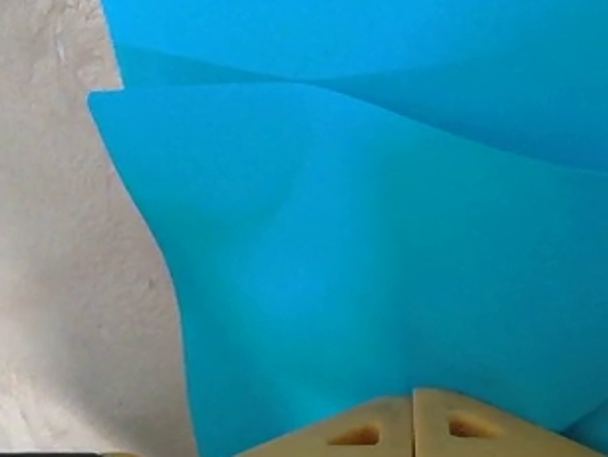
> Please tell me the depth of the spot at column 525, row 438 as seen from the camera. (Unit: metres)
0.079m
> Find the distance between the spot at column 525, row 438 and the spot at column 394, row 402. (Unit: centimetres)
1.6cm
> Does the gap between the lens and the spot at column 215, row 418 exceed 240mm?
no
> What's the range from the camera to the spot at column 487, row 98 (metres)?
0.069m
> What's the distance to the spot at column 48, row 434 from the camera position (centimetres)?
19.8cm
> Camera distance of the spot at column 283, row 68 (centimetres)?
8.7cm
